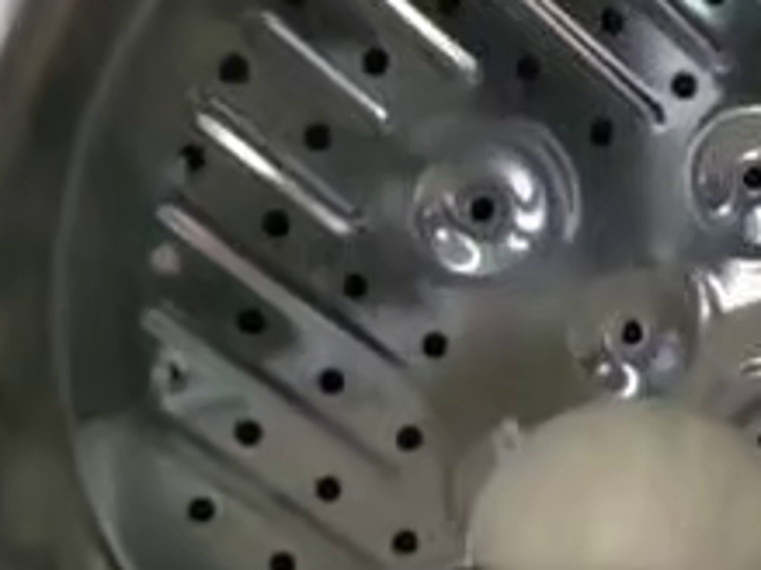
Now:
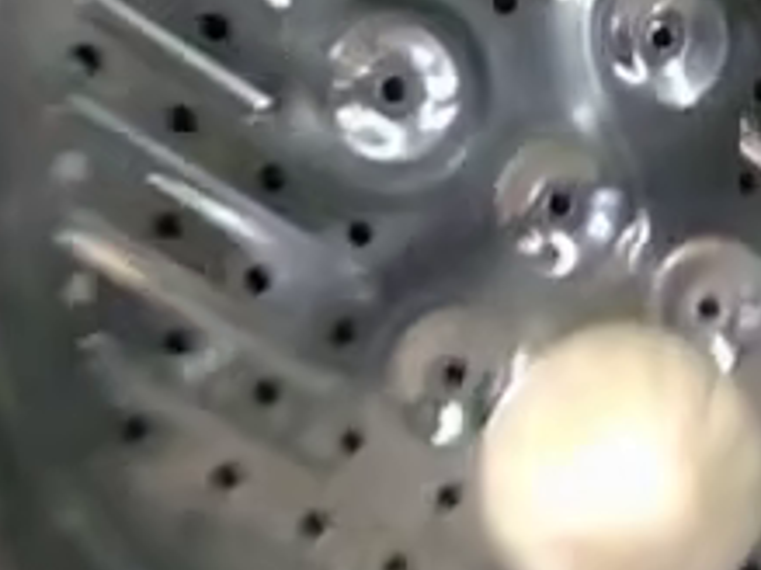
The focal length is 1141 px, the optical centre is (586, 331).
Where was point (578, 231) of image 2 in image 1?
[647, 362]
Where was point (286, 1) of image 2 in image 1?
[386, 116]
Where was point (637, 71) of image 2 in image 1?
[725, 210]
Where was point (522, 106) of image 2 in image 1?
[607, 236]
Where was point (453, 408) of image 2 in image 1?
hidden
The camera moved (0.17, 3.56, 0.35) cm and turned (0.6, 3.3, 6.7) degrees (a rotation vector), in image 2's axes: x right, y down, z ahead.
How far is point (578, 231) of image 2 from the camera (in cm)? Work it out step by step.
Same point in image 1: (647, 362)
Lens distortion: small
With the camera's turn undone = (647, 362) rotated by (-0.6, -3.3, -6.7) degrees = (585, 370)
Disparity in y = 370 − 231 = 139 px
Pixels from centre = 370 − 331 = 39 px
Depth = (focal length × move down − pixels from centre × move ahead) / disparity = (1141 × 3.56 − 39 × 0.35) / 139 = (4061.96 − 13.65) / 139 = 4048.31 / 139 = 29.1 cm
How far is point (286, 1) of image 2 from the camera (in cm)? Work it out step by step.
Same point in image 1: (386, 116)
Lens distortion: small
With the camera's turn undone = (386, 116) rotated by (-0.6, -3.3, -6.7) degrees = (295, 155)
Disparity in y = 155 − 1 = 154 px
Pixels from centre = 155 − 331 = -176 px
Depth = (focal length × move down − pixels from centre × move ahead) / disparity = (1141 × 3.56 − (-176) × 0.35) / 154 = (4061.96 − (-61.6)) / 154 = 4123.56 / 154 = 26.8 cm
